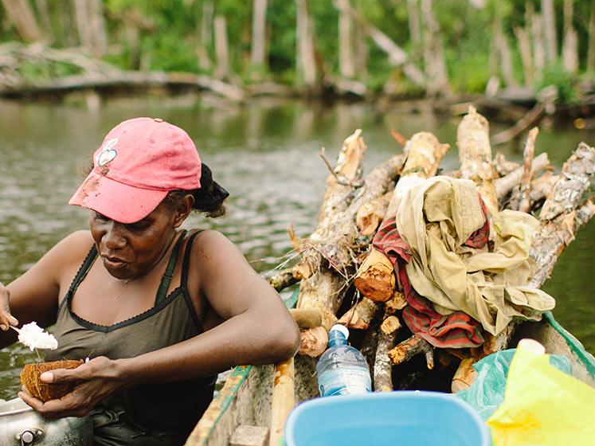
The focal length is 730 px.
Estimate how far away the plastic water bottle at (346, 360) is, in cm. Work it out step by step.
Edges: (342, 324), (342, 395)
Physical size ≈ 30.3 cm
Size in the image = 395 − 324 = 71 px
Distance from the camera = focal length × physical size / size in the image = 730 × 30.3 / 71 = 311.5 cm
